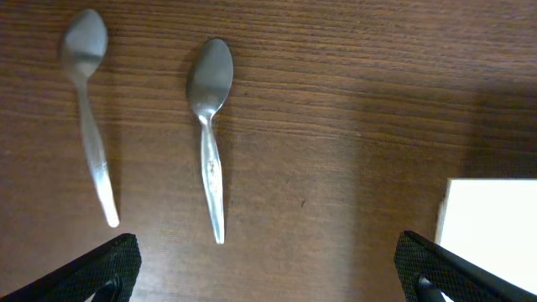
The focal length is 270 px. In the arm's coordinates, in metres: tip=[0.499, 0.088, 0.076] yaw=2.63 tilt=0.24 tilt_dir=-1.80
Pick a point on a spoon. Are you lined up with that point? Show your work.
Spoon: at (82, 49)
Spot straight below the gripper: (276, 175)
Offset right in the image ≈ -0.112 m
Offset up in the image ≈ 0.076 m
Image right, in the arm's axes = (cos(yaw), sin(yaw)) = (cos(2.63), sin(2.63)) = (-0.872, 0.490)
Image up, in the arm's axes = (-sin(yaw), cos(yaw)) = (-0.490, -0.872)
Move = offset right × image right + offset up × image up = -0.112 × (-0.872, 0.490) + 0.076 × (-0.490, -0.872) = (0.060, -0.121) m
Goal = tip + move = (0.499, 0.088) + (0.060, -0.121) = (0.559, -0.033) m
Distance to move = √(0.060² + (-0.121)²) = 0.135 m
Lined up (within 0.02 m)? 0.135 ≥ 0.02, so no
